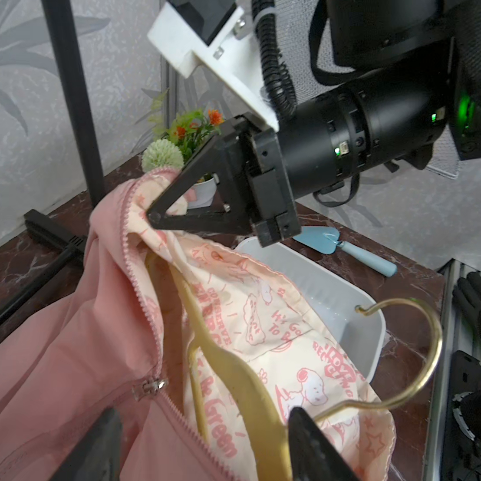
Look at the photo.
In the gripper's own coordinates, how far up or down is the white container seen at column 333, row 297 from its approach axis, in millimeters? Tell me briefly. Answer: Move the gripper 189 millimeters down.
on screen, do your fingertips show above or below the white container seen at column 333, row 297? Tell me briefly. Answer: The fingertips appear below the white container seen at column 333, row 297 in the photo.
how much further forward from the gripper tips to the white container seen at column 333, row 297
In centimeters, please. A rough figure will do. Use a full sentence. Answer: Moving straight along its axis, the tool tip reaches the level of the white container seen at column 333, row 297 after 35 centimeters.
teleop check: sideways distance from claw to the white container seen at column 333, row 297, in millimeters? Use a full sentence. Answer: The lateral offset of the white container seen at column 333, row 297 from the gripper fingertips is 209 millimeters to the right.
